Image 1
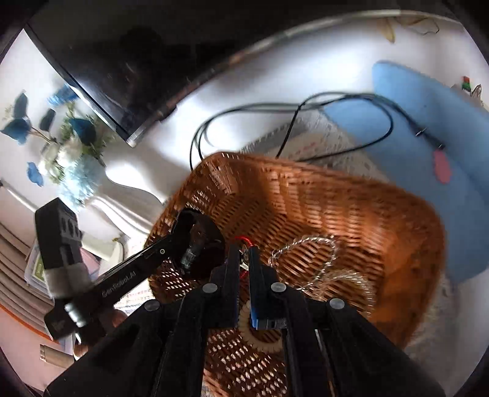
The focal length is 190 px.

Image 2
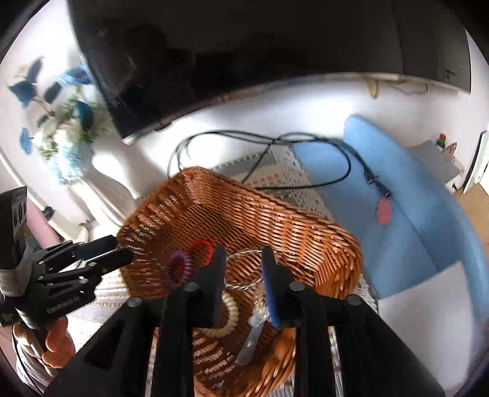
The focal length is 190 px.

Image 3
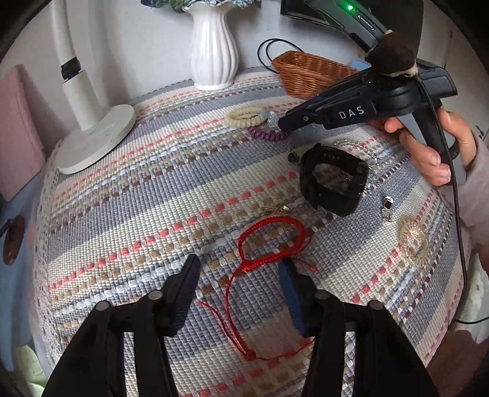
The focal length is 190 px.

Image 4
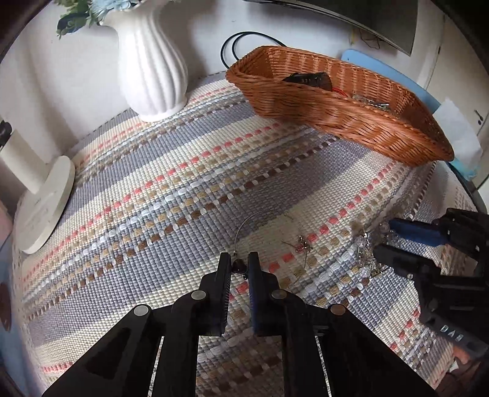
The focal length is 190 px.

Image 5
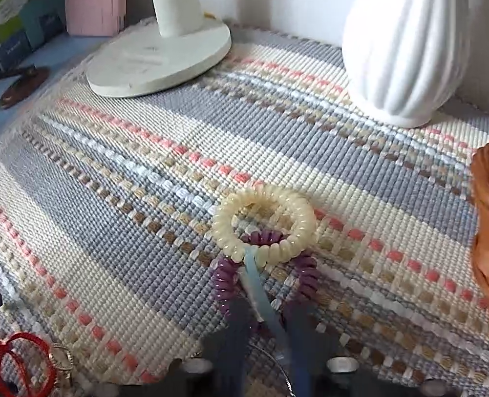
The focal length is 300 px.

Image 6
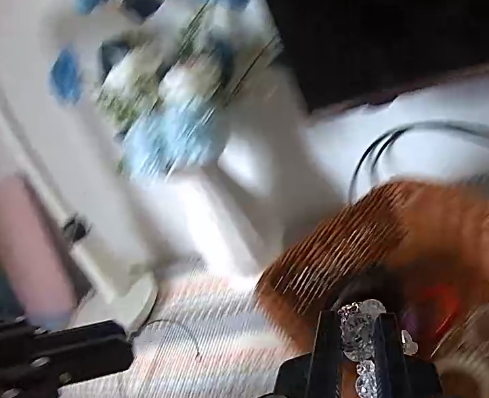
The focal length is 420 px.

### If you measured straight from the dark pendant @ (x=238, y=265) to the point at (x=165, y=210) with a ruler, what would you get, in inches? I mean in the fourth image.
3.1 inches.

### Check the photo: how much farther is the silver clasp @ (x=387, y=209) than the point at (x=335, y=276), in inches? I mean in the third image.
1.2 inches.

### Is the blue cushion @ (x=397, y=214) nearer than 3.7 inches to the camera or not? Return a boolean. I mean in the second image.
False

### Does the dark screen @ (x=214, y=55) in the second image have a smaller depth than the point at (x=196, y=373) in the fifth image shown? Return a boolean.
False

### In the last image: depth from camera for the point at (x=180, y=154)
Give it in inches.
15.0 inches.

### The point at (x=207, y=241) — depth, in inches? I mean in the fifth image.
6.5 inches.

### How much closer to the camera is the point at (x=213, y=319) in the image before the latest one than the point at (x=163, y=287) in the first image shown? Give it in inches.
1.8 inches.

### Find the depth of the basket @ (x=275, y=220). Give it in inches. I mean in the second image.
8.0 inches.

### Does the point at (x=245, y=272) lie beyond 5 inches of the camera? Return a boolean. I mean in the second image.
True

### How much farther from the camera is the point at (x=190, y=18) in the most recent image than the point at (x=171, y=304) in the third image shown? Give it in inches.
13.6 inches.

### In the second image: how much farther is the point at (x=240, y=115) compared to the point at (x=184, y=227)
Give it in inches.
1.7 inches.

